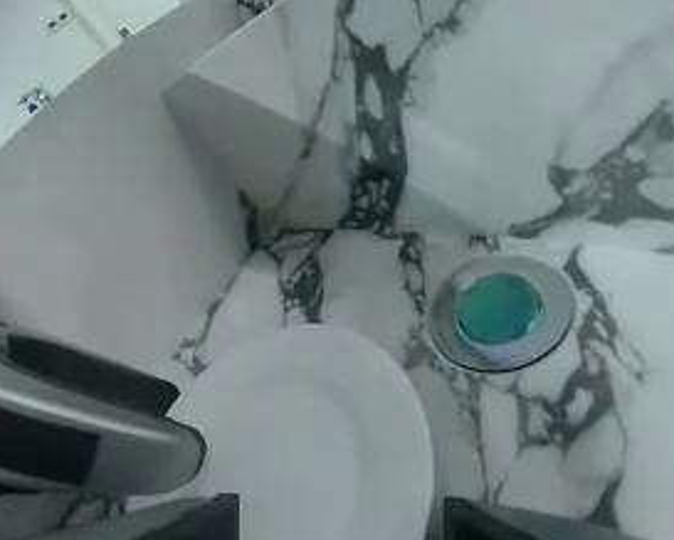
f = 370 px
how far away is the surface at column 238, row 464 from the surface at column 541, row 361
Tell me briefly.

Around 134 millimetres.

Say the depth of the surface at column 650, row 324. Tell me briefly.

I'd say 106 millimetres.

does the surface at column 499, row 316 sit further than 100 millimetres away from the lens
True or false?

True

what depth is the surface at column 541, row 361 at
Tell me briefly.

The surface at column 541, row 361 sits about 121 millimetres away.

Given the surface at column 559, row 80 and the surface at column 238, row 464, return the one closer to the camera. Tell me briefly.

Should be the surface at column 559, row 80.

